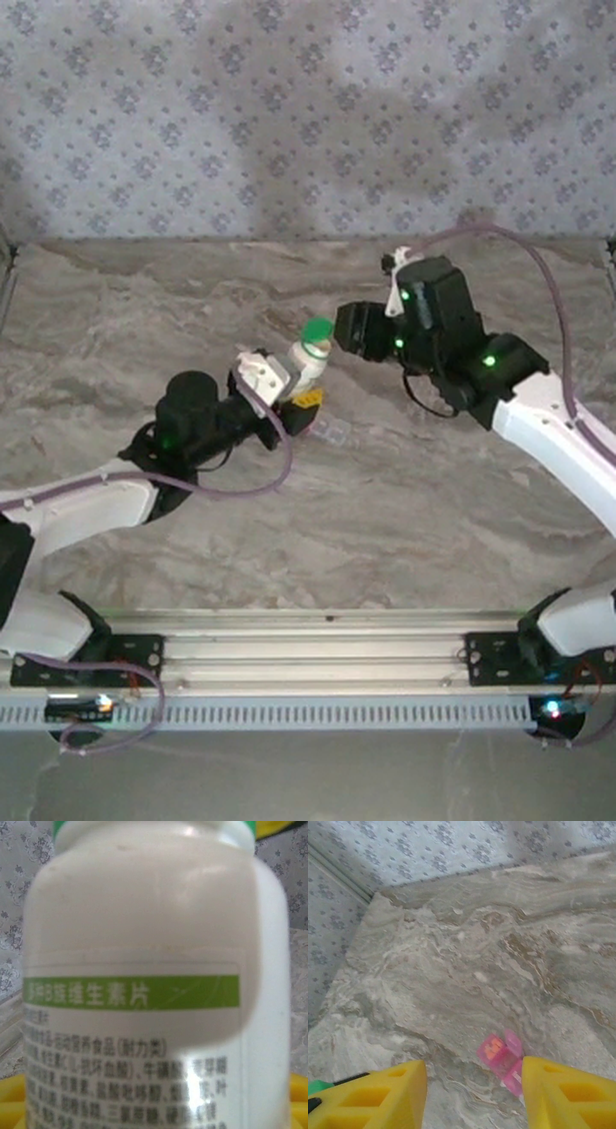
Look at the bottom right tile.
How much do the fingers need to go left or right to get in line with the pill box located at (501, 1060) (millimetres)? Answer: Right: 42 millimetres
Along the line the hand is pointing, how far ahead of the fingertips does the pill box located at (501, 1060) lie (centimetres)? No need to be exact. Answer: 20 centimetres
